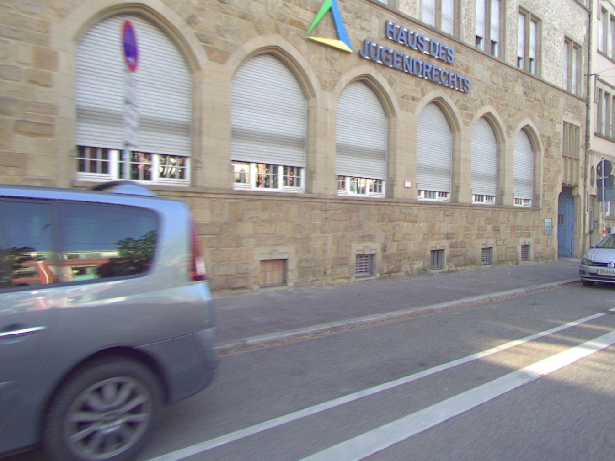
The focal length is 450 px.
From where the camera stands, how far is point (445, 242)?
41.9ft

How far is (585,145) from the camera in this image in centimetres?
1888

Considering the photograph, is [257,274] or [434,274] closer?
[257,274]

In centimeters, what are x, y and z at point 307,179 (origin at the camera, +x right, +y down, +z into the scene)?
(-1, -108, 987)

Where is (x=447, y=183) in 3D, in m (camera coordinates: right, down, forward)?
(4.11, -1.34, 13.23)

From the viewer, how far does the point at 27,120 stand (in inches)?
252

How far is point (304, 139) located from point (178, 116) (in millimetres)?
2860

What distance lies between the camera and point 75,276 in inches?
108

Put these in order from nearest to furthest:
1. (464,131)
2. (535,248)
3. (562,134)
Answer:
1. (464,131)
2. (535,248)
3. (562,134)

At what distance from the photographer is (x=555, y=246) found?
56.5 ft

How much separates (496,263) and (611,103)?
1229 cm

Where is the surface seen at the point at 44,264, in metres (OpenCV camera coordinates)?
(-1.47, 0.18, 2.58)

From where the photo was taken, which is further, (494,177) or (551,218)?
(551,218)

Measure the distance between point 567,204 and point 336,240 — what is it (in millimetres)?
14214

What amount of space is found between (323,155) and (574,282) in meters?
7.62

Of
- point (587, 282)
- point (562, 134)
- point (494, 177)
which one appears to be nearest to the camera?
point (587, 282)

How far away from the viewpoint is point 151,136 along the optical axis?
7782 mm

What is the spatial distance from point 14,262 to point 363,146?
9.22 metres

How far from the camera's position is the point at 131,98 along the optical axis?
16.9 feet

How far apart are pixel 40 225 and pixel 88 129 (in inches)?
201

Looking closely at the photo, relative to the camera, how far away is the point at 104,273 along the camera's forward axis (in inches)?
111

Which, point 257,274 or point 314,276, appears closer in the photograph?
point 257,274

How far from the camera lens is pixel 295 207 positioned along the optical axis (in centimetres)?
938
